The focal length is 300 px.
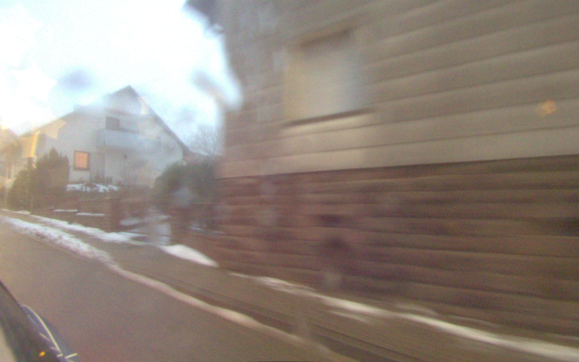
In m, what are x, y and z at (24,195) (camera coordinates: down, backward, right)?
(0.81, -16.63, -14.38)

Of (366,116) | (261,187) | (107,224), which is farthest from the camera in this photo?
(107,224)

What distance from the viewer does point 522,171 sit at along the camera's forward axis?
312cm

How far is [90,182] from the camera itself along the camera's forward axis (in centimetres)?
2122

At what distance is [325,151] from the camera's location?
4252 mm

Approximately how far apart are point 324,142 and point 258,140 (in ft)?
3.76

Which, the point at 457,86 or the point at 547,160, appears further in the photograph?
the point at 457,86

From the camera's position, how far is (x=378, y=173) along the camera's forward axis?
3872mm

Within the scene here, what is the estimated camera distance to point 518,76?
3135mm

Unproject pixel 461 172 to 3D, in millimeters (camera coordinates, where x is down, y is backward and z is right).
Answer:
(-79, -3416, 2006)

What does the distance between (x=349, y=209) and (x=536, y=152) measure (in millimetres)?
2053

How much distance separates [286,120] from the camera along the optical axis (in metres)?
4.57

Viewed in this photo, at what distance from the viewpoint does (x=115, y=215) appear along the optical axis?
9376 millimetres

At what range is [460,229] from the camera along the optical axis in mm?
3324

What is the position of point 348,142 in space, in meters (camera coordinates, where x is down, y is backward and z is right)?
(-0.49, -4.07, 0.86)

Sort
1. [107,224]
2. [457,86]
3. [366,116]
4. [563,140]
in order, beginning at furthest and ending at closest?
[107,224]
[366,116]
[457,86]
[563,140]

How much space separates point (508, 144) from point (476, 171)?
39 cm

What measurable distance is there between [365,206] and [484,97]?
1766mm

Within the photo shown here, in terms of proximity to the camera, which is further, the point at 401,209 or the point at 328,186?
the point at 328,186

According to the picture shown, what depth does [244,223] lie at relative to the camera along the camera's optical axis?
8199 millimetres

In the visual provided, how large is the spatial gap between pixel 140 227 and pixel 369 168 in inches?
270

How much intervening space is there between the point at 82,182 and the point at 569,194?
24.5 meters
